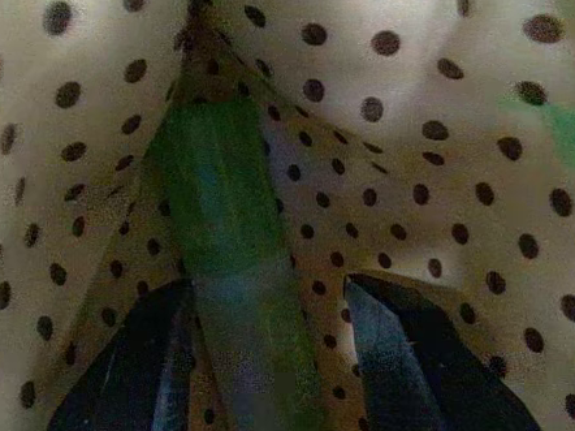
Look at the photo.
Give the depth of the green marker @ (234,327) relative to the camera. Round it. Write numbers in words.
Eleven centimetres
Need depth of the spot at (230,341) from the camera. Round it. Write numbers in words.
Eleven centimetres
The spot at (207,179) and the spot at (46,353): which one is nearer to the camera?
The spot at (46,353)
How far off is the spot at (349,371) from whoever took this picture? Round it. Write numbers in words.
Twelve centimetres
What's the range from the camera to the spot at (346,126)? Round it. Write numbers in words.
Nine centimetres
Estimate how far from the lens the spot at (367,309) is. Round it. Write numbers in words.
Nine centimetres
